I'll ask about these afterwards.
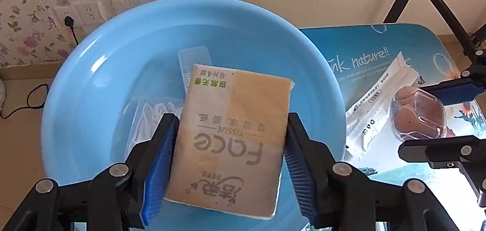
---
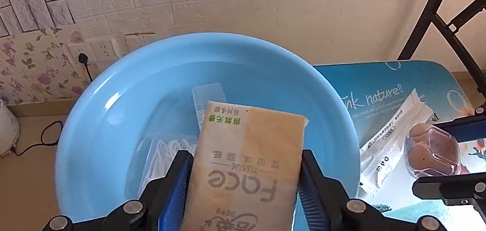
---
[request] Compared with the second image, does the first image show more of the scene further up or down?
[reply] Down.
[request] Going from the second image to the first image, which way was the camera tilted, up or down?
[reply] Down.
